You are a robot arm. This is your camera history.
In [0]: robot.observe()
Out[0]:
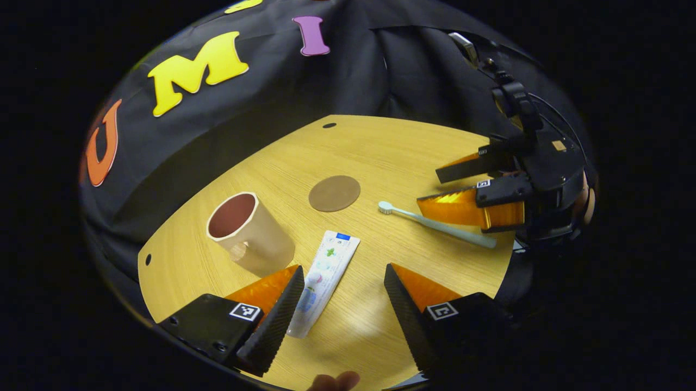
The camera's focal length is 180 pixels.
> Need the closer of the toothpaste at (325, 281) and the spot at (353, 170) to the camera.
toothpaste at (325, 281)
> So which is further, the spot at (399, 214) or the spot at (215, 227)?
spot at (399, 214)
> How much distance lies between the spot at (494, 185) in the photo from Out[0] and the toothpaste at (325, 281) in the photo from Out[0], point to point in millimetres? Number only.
207
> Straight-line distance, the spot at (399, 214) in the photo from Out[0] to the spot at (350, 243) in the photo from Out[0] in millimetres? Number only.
84
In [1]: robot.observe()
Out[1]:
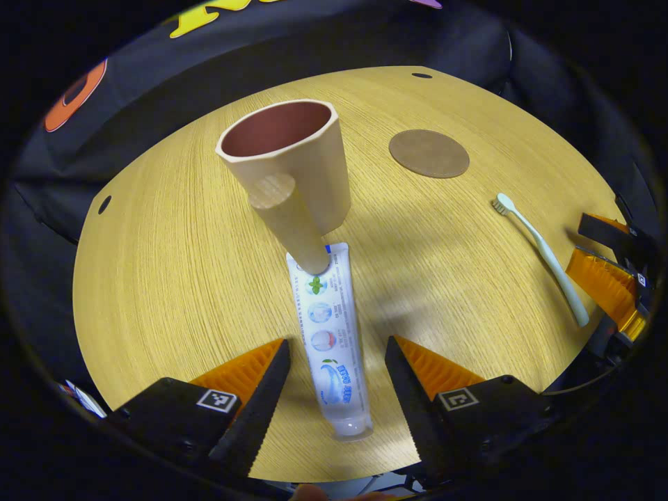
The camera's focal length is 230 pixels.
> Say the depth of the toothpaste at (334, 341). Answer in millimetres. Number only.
132
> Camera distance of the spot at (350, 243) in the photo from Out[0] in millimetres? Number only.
207
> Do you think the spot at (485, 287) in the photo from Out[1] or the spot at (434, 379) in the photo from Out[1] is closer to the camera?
spot at (434, 379) in the photo from Out[1]
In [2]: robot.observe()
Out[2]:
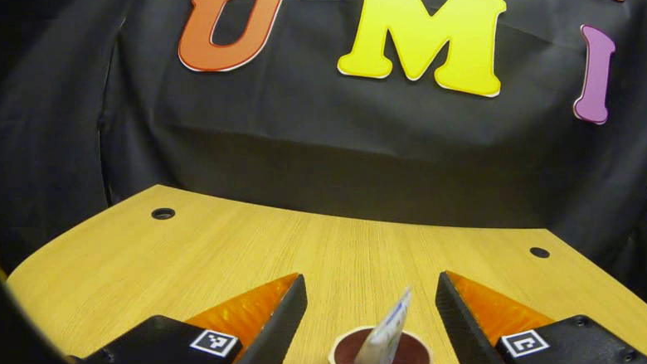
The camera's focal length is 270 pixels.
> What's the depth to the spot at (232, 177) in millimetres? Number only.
572
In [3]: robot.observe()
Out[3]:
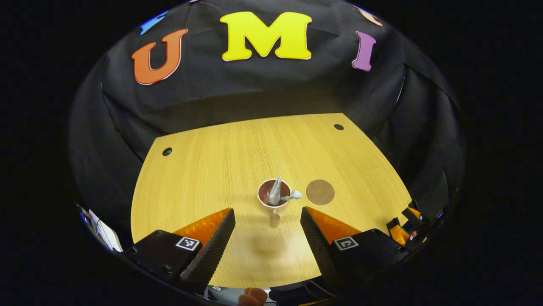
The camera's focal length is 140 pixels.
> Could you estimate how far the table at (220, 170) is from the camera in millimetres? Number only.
412
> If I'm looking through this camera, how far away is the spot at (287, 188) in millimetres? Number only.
276
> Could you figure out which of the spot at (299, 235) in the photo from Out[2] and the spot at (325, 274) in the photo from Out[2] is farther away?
spot at (299, 235) in the photo from Out[2]
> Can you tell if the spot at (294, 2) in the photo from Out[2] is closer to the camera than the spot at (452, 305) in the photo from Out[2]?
No.
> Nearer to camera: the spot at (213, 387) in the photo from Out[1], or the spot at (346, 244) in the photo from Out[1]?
spot at (213, 387) in the photo from Out[1]
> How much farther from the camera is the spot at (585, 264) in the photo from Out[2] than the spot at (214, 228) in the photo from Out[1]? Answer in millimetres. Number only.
125
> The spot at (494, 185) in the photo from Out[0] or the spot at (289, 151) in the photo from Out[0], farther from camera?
spot at (289, 151) in the photo from Out[0]
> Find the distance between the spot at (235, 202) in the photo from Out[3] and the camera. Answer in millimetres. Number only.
338
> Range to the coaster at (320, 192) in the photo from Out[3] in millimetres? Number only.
359
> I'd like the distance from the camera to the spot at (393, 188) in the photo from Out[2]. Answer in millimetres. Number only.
527
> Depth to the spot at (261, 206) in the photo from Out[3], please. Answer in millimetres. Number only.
331
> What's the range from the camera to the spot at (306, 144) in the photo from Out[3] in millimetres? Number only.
499
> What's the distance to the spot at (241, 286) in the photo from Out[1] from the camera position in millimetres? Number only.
166
